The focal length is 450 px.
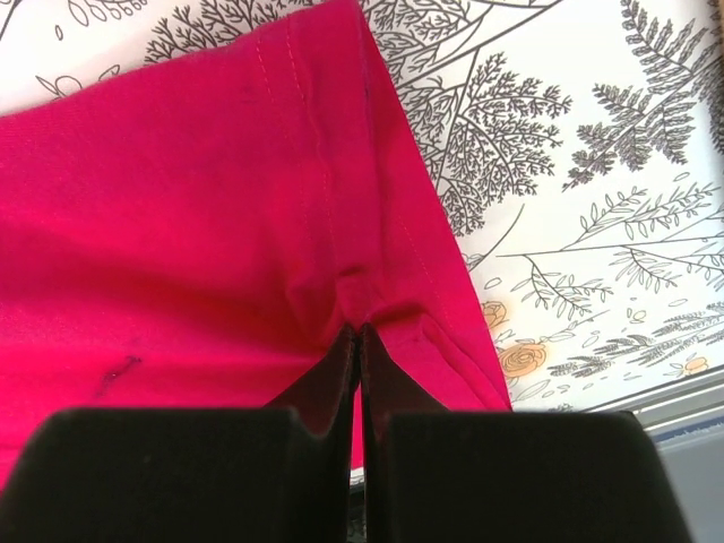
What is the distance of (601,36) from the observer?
114 millimetres

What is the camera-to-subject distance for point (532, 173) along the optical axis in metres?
0.14

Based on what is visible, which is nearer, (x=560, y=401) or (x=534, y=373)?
(x=534, y=373)

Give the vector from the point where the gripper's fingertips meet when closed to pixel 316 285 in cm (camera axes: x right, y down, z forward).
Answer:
(-1.5, -1.6, 1.0)

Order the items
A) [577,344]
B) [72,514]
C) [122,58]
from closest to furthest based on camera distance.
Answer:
1. [72,514]
2. [122,58]
3. [577,344]

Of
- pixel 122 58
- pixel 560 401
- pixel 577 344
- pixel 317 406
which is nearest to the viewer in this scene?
pixel 317 406

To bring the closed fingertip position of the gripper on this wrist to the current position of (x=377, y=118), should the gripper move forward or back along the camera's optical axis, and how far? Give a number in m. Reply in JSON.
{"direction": "back", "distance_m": 0.026}

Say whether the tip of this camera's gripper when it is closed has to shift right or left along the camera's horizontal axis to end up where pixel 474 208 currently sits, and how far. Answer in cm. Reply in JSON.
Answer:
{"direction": "right", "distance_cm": 3.8}

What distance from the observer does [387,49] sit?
111 millimetres

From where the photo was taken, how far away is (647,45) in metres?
0.12

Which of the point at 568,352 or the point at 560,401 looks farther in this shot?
the point at 560,401

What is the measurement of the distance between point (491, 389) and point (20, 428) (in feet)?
0.69

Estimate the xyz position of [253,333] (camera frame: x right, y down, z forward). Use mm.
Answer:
(-42, 22, 171)

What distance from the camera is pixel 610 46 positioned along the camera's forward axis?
116 mm

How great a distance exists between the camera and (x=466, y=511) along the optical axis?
3.0cm

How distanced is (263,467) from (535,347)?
0.633ft

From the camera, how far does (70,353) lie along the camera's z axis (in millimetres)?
168

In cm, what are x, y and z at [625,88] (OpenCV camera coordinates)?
(7.4, -5.3, 12.5)

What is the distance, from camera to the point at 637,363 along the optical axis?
0.22 meters

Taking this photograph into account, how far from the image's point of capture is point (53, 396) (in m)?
0.18

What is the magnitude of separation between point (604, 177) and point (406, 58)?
0.08m

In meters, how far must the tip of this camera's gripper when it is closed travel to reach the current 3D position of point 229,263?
0.05

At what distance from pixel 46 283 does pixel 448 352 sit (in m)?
0.15

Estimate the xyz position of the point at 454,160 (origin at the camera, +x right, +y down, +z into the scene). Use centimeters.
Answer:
(2.8, -3.5, 13.4)

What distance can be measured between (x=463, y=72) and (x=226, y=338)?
12.3 centimetres

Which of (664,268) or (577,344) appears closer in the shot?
(664,268)

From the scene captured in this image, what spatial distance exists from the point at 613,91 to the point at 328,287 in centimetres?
10.7
